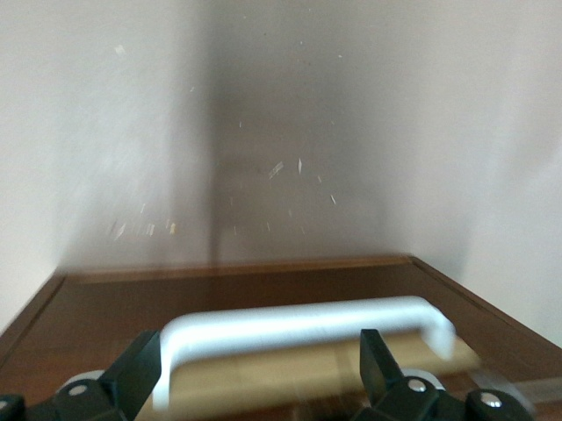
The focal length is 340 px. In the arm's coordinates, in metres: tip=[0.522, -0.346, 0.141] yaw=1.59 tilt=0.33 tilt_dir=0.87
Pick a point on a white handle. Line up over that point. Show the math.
White handle: at (299, 325)
Where the gripper would land: (228, 233)
Offset right in the image ≈ 0.030 m
Offset up in the image ≈ -0.023 m
Image right, in the arm's axes = (cos(yaw), sin(yaw)) = (cos(1.59), sin(1.59)) = (-0.019, 1.000)
Image up, in the arm's axes = (-sin(yaw), cos(yaw)) = (-1.000, -0.019)
Move = offset right · image right + offset up · image up = 0.030 · (-0.019, 1.000) + (-0.023) · (-1.000, -0.019) = (0.022, 0.030) m
New position = tip + move = (0.522, -0.346) + (0.022, 0.030) = (0.544, -0.316) m
Length of the move = √(0.022² + 0.030²) = 0.037 m
Lined up already (within 0.02 m)? 0.037 ≥ 0.02, so no
